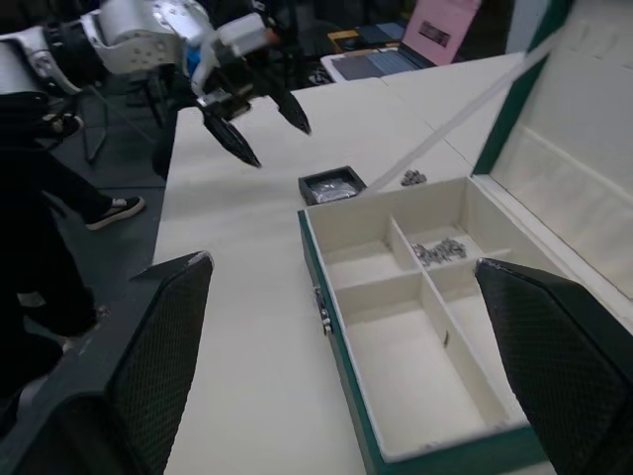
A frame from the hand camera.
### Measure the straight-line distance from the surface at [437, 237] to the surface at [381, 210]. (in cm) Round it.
Approx. 7 centimetres.

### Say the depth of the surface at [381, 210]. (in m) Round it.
Approx. 0.36 metres.

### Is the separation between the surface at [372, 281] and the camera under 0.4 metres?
Yes.

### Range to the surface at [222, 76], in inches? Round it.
Approx. 15 inches.

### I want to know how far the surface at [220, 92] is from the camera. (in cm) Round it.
Approx. 39 centimetres.

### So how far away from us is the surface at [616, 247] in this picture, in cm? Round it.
Approx. 25 centimetres.

